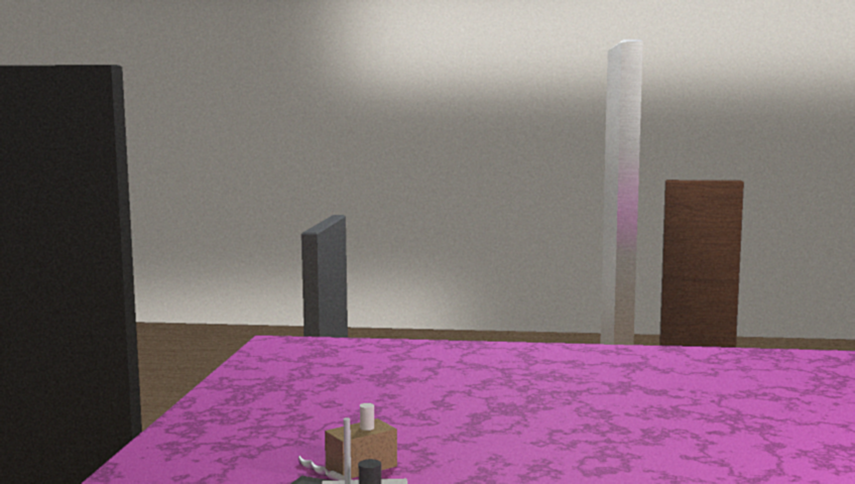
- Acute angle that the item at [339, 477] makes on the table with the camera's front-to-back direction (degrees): 43°
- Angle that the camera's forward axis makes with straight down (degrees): 81°
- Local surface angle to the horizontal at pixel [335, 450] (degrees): 90°
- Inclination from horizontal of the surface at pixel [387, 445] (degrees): 90°
